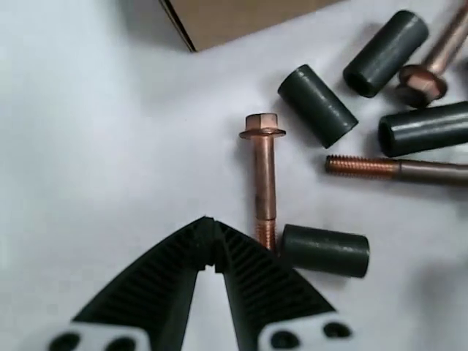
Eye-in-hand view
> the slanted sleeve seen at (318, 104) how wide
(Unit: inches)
Looks like 0.7 in.
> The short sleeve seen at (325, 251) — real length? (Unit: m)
0.037 m, roughly.
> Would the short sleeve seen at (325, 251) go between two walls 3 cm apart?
yes
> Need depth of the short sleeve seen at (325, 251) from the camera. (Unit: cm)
Roughly 14.0 cm from the viewpoint.
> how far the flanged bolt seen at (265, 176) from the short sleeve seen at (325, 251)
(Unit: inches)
That's roughly 1.6 in.
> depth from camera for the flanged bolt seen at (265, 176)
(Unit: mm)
Around 150 mm.
